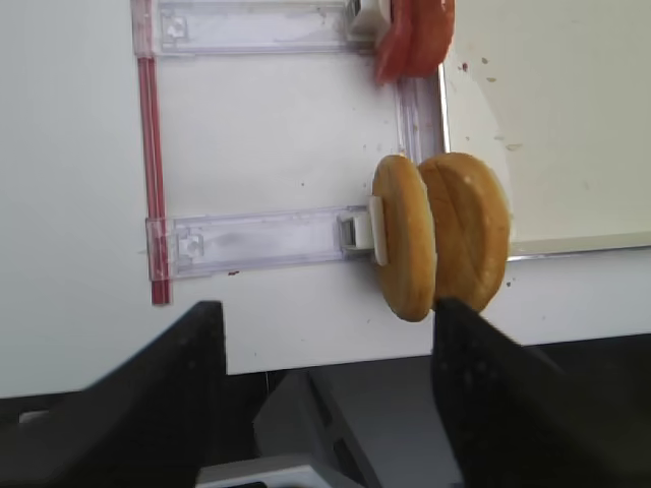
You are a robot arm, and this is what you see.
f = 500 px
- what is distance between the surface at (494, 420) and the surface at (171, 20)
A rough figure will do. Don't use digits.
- Thirty-one centimetres
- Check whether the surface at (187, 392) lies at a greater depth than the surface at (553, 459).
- Yep
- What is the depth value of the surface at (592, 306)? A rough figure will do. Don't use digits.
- Thirty-five centimetres
